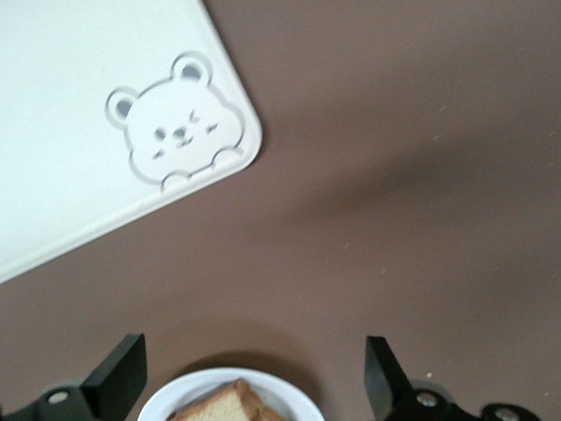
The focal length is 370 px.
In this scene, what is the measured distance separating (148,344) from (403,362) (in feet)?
0.961

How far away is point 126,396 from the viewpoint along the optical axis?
13.2cm

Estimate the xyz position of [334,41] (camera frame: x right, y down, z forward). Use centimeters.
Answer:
(4.7, -14.6, 32.1)

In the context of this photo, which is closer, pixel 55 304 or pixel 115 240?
pixel 115 240

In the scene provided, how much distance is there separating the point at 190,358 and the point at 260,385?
0.288 ft

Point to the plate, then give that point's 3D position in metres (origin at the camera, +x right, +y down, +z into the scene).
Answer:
[166,411], at (-0.132, 0.234, 0.430)

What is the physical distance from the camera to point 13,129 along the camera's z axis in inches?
13.57

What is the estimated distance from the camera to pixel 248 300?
15.92 inches

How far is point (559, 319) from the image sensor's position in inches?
15.96

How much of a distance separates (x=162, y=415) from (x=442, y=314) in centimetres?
33.9

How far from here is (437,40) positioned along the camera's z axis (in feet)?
1.047

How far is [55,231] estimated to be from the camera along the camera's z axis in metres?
0.377

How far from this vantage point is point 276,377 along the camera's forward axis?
17.27 inches

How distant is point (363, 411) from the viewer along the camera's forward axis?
1.485ft

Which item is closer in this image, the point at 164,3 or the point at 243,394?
the point at 164,3

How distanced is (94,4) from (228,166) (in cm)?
17.5

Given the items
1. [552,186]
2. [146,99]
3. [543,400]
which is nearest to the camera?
[146,99]

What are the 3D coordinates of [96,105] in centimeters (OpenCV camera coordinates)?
(-16.7, -9.6, 33.8)
